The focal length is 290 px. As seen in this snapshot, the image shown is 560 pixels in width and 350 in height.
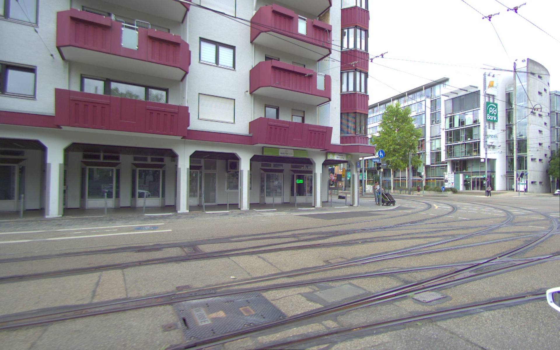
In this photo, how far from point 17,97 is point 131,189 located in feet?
21.9

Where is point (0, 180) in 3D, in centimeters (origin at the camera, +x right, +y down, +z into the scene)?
(-1318, 14, 1344)

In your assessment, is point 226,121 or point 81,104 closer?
point 81,104

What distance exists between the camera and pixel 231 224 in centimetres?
957

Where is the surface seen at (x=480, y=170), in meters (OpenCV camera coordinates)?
(41.88, -1.40, 60.70)

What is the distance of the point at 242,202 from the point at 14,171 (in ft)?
35.7

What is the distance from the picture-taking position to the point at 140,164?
645 inches

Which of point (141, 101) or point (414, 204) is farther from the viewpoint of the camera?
point (414, 204)

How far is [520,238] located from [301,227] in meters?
5.76

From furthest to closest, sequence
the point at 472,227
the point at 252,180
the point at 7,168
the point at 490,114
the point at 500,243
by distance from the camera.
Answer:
the point at 490,114
the point at 252,180
the point at 7,168
the point at 472,227
the point at 500,243

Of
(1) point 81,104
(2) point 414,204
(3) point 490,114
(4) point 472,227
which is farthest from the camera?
(3) point 490,114

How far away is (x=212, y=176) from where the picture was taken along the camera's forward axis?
744 inches

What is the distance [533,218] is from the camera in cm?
1128

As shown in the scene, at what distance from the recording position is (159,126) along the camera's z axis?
1233 centimetres

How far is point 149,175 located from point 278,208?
25.8 feet

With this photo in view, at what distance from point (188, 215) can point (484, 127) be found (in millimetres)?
64853

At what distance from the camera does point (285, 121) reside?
602 inches

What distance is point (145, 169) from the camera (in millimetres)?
16518

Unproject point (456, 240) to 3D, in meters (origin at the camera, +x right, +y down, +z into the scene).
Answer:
(4.23, 1.48, 6.99)

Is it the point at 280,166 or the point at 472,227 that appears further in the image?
the point at 280,166

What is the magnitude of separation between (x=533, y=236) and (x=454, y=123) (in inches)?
2577

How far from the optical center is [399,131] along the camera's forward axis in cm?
4731

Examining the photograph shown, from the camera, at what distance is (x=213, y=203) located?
16768 mm
